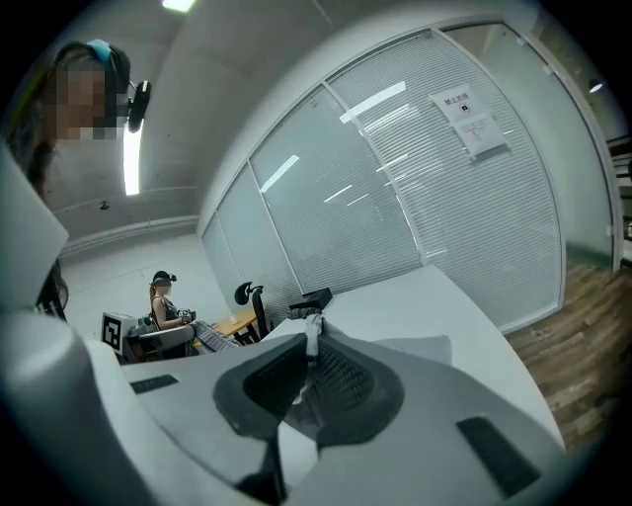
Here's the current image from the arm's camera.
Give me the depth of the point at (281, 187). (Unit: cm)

124.3 cm.

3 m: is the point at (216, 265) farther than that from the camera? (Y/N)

N.

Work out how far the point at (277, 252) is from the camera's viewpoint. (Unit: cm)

145.7 cm.

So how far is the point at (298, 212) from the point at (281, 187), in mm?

298 mm.

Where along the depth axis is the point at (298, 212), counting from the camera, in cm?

121.9 cm.

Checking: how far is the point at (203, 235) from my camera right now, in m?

2.419 m.

